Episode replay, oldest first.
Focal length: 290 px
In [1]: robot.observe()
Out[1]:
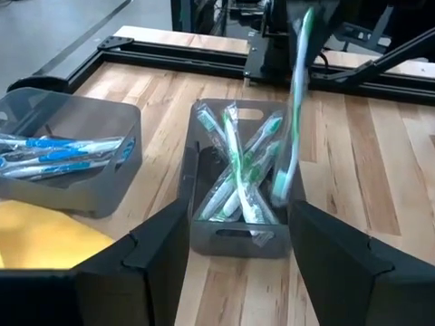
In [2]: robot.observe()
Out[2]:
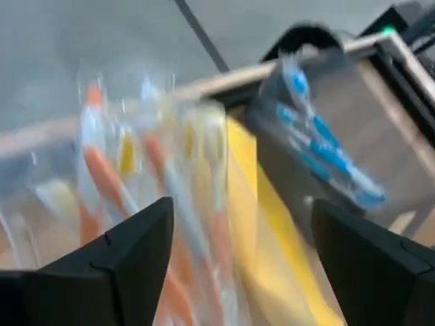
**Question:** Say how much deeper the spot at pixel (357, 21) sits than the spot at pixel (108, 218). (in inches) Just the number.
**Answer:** 96.4

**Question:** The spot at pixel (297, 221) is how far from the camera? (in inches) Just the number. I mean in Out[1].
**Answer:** 3.8

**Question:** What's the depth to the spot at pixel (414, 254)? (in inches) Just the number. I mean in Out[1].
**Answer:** 13.4

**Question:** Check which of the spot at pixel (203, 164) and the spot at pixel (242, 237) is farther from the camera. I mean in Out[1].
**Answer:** spot at pixel (203, 164)

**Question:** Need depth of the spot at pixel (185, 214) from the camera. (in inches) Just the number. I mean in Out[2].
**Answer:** 7.5

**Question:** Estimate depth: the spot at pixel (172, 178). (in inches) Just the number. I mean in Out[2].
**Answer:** 7.3

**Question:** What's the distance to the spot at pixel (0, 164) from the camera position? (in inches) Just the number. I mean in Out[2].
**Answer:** 5.6

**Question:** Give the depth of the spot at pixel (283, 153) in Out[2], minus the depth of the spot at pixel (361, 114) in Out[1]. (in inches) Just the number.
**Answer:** -9.3

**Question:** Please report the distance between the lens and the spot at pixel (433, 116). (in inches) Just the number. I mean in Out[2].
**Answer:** 21.4

